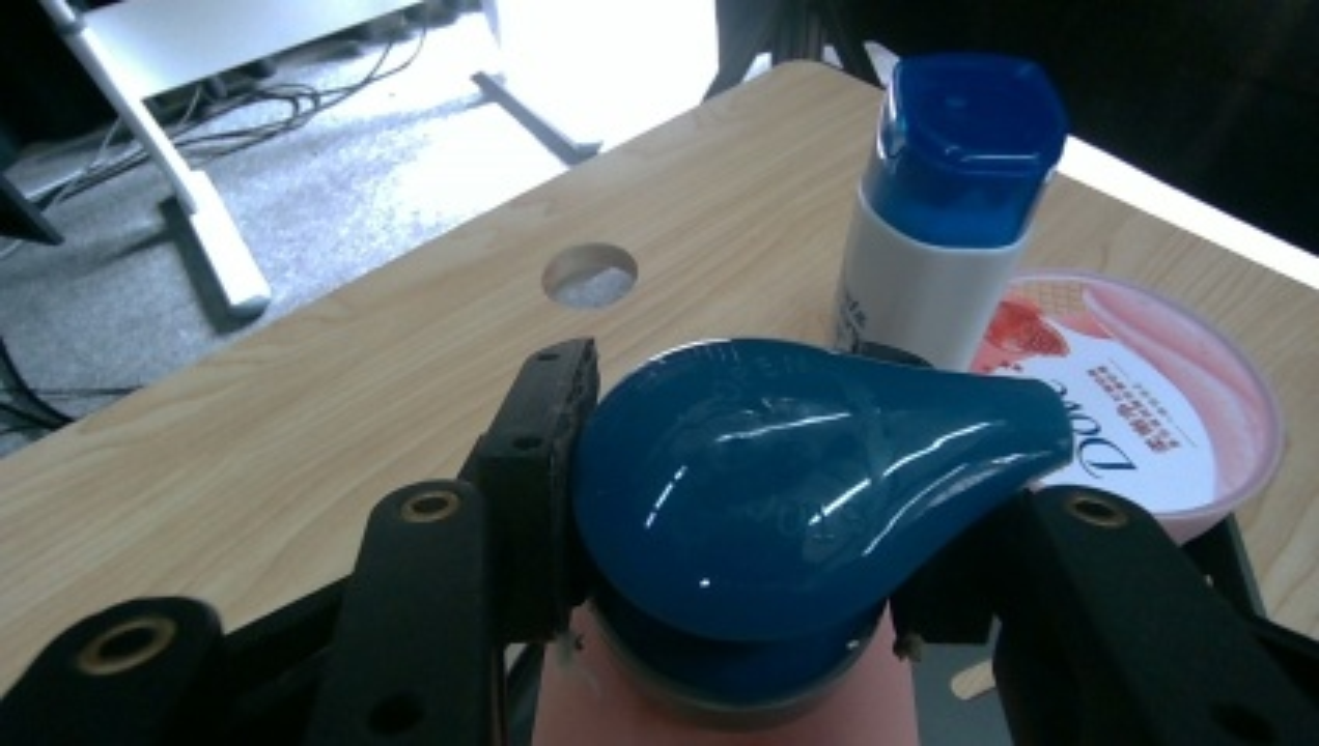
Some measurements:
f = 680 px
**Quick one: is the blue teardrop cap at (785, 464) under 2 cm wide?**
No

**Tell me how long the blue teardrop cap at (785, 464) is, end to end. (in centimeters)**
About 5.0 cm.

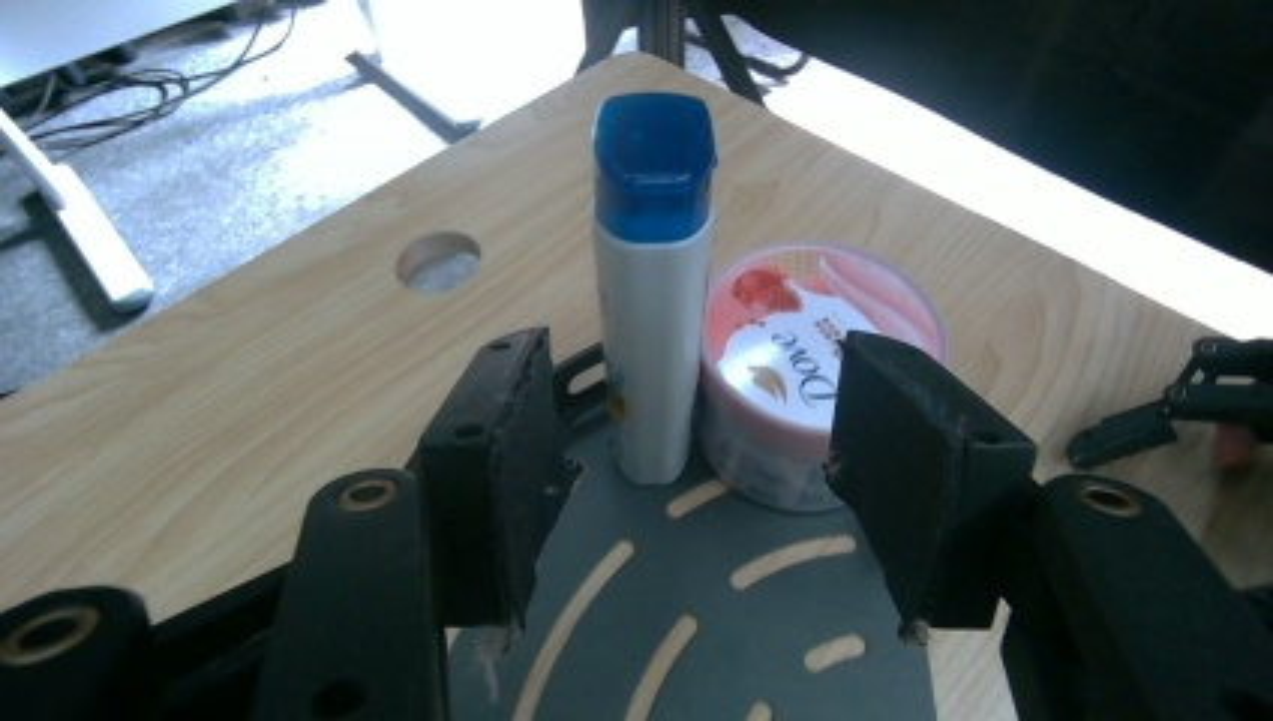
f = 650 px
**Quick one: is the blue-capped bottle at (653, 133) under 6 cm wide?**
Yes

